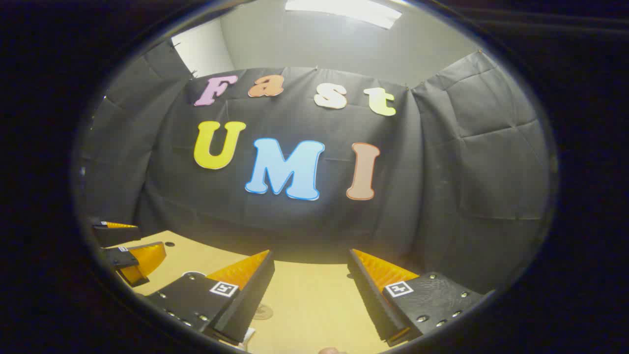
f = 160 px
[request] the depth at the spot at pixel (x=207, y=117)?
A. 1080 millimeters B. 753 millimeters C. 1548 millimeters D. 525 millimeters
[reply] B
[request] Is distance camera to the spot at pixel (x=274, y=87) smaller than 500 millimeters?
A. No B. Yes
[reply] A
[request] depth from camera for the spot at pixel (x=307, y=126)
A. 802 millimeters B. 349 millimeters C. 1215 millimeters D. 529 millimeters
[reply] A
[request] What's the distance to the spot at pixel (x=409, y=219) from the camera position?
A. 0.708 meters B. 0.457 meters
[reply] A
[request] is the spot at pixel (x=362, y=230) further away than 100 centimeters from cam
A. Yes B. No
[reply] B
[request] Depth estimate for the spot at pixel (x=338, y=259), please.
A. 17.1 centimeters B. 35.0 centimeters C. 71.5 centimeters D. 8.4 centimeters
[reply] C
